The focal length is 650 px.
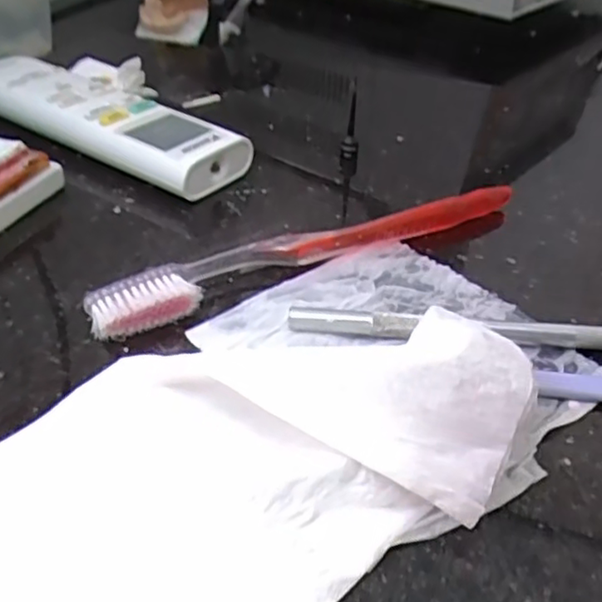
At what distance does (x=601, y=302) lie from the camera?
24.5 cm

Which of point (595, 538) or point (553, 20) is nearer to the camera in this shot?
point (595, 538)

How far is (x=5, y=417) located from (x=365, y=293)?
12.9 cm

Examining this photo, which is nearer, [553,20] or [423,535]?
[423,535]

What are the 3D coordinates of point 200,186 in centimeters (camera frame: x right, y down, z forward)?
(-4.5, -5.2, 29.2)

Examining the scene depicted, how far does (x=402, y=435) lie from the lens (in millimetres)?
165

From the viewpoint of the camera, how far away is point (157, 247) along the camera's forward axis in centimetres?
26.6

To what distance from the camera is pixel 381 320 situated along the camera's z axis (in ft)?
0.72

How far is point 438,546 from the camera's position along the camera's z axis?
0.536 ft

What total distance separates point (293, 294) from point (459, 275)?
0.07m

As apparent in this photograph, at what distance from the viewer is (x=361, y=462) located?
16.3cm

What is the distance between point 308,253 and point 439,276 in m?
0.05

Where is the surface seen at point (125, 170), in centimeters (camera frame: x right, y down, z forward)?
(-8.4, -6.3, 30.8)

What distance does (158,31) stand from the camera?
515mm

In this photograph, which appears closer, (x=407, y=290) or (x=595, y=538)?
(x=595, y=538)

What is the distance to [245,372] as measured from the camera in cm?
17.6

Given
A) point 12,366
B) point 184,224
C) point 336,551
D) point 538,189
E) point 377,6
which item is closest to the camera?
point 336,551

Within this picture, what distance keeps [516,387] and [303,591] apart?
0.07 metres

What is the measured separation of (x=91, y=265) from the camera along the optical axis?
25.4 centimetres

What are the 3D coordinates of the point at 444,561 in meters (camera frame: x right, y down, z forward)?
(0.035, 0.064, 0.160)

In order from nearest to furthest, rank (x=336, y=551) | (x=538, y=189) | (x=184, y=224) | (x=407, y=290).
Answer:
(x=336, y=551) < (x=407, y=290) < (x=184, y=224) < (x=538, y=189)

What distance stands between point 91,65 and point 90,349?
9.47 inches

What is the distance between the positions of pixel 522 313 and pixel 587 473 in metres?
0.07
